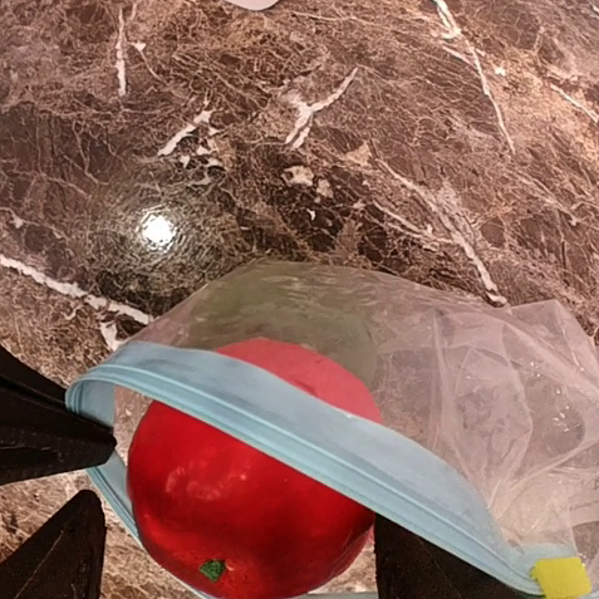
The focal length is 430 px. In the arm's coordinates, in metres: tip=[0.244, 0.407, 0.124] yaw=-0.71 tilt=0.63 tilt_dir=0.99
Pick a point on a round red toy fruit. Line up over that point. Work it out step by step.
Round red toy fruit: at (242, 526)
Where the gripper would land: (239, 516)
Offset right in the picture ≈ 0.001 m
Offset up in the picture ≈ -0.002 m
Picture right, in the arm's axes = (cos(yaw), sin(yaw)) = (cos(-0.71), sin(-0.71)) = (0.758, -0.652)
Picture up, in the arm's axes = (-sin(yaw), cos(yaw)) = (0.652, 0.758)
Move = offset right × picture right + offset up × picture up = 0.001 × (0.758, -0.652) + (-0.002) × (0.652, 0.758) = (-0.001, -0.002) m
Goal = tip + move = (0.244, 0.407) + (-0.001, -0.002) = (0.243, 0.405) m
Length of the move = √((-0.001)² + (-0.002)²) = 0.002 m
Already lined up (within 0.02 m)? 0.002 < 0.02, so yes
